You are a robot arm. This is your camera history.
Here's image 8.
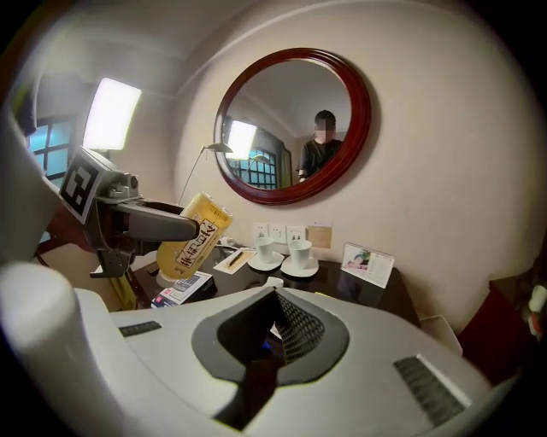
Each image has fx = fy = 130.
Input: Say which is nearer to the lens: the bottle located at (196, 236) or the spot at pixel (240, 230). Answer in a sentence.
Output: In this photo, of the bottle located at (196, 236) and the spot at pixel (240, 230), the one closer to the camera is the bottle located at (196, 236).
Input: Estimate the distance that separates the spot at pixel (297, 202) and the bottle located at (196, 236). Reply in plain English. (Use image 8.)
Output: Straight-line distance, the spot at pixel (297, 202) to the bottle located at (196, 236): 45.4 cm.
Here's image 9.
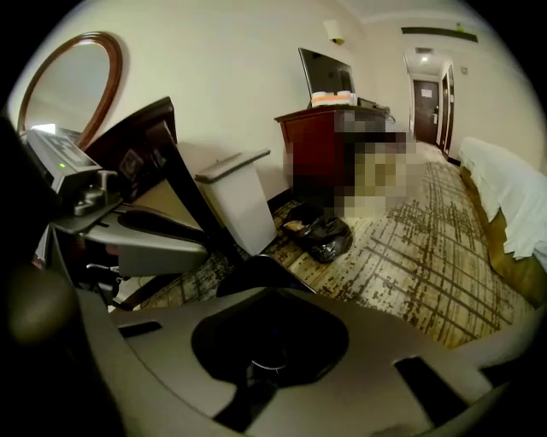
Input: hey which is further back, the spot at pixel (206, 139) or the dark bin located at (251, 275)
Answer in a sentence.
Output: Between the spot at pixel (206, 139) and the dark bin located at (251, 275), the object deeper in the scene is the spot at pixel (206, 139).
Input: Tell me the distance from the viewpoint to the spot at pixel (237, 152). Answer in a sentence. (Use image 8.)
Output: The image puts the spot at pixel (237, 152) at a depth of 61.2 cm.
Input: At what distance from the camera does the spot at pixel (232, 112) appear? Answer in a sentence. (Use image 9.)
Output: The depth at the spot at pixel (232, 112) is 60.4 cm.
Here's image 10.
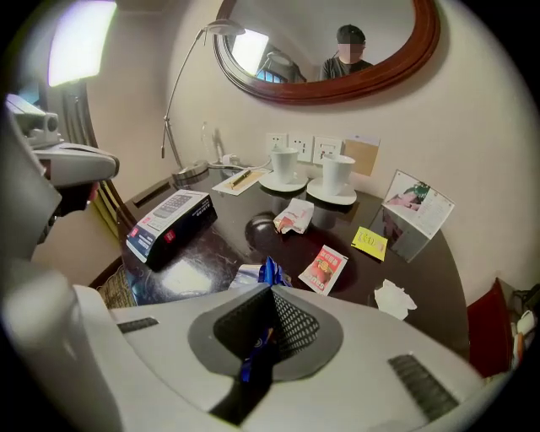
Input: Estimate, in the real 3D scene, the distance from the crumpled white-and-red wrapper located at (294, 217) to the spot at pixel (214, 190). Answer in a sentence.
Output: distance from the crumpled white-and-red wrapper located at (294, 217) to the spot at pixel (214, 190) is roughly 28.2 cm
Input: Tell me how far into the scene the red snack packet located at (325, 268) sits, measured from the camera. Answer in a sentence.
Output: The estimated depth of the red snack packet located at (325, 268) from the camera is 17.5 cm.
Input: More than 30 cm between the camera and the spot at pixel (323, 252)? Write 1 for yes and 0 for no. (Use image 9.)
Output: 1
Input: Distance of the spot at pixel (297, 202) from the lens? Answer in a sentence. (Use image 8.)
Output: From where the picture was taken, the spot at pixel (297, 202) is about 53.5 cm away.
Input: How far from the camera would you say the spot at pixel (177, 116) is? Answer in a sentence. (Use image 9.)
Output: From the lens, the spot at pixel (177, 116) is about 45.5 cm away.
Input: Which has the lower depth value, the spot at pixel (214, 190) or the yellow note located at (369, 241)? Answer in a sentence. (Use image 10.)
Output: Checking the spot at pixel (214, 190) against the yellow note located at (369, 241), the one with less depth is the yellow note located at (369, 241).
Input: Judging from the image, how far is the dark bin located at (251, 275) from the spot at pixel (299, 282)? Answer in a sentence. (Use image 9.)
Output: Measured point to point, the dark bin located at (251, 275) and the spot at pixel (299, 282) are 18.6 cm apart.
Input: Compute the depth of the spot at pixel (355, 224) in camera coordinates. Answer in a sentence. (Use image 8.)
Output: The spot at pixel (355, 224) has a depth from the camera of 44.1 cm.
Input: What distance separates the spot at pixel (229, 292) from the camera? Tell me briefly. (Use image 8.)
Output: The depth of the spot at pixel (229, 292) is 38.0 cm.
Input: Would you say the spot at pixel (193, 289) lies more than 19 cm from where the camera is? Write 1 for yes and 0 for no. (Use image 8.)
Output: 1
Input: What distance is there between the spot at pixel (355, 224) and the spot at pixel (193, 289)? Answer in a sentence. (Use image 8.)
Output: In the real scene, the spot at pixel (355, 224) and the spot at pixel (193, 289) are separated by 60.6 cm, point to point.
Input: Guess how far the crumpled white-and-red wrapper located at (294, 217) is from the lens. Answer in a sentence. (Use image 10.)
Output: The crumpled white-and-red wrapper located at (294, 217) sits 24.4 cm from the camera.
